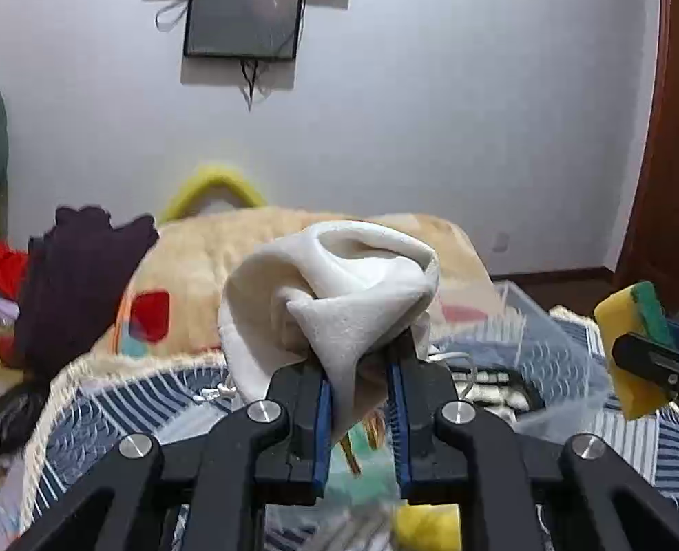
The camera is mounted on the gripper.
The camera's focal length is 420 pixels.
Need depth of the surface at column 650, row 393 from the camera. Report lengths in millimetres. 152
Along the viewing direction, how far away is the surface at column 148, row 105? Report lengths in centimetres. 132.5
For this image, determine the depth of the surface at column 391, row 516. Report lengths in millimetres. 244
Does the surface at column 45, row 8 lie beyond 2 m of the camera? no
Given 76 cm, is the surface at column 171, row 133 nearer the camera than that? no
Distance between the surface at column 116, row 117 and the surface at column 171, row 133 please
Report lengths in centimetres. 22.4
